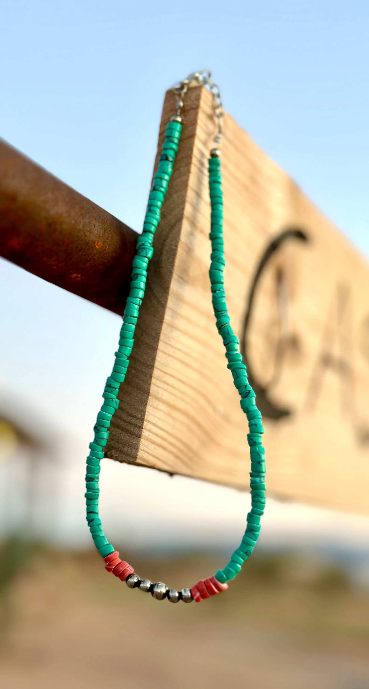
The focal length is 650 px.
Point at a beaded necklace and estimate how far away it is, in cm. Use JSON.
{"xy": [230, 355], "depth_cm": 26.1}
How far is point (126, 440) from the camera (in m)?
0.250
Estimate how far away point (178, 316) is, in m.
0.270
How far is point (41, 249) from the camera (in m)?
0.210
